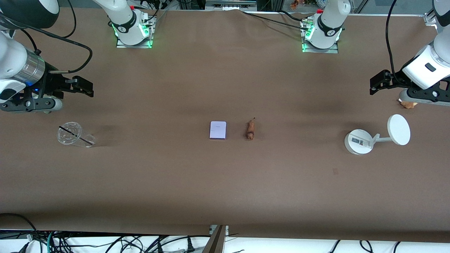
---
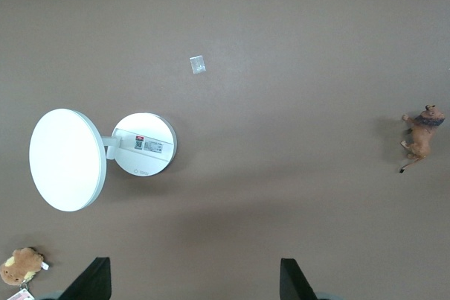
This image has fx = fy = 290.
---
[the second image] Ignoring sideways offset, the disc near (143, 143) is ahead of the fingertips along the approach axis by 37.5 centimetres.
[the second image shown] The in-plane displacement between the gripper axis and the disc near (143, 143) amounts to 12.1 centimetres to the left and 5.1 centimetres up.
